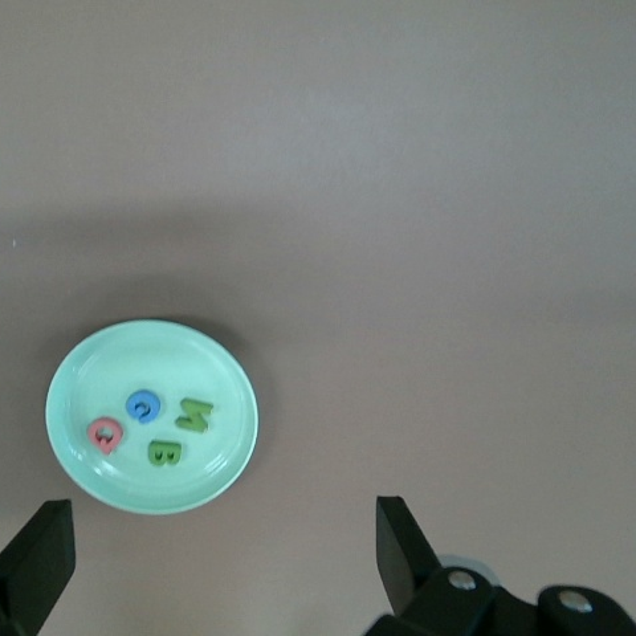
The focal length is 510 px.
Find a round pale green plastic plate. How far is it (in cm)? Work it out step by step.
Position in the image: (166, 358)
Edges: (47, 417), (257, 417)
Span in pixels = 257 - 47 = 210 px
Actual span ~ 19.6 cm
Depth = focal length * actual span / span in pixels = 510 * 19.6 / 210 = 47.6 cm
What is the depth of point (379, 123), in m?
0.44
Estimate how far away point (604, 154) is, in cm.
45.4
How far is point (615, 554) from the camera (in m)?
0.57
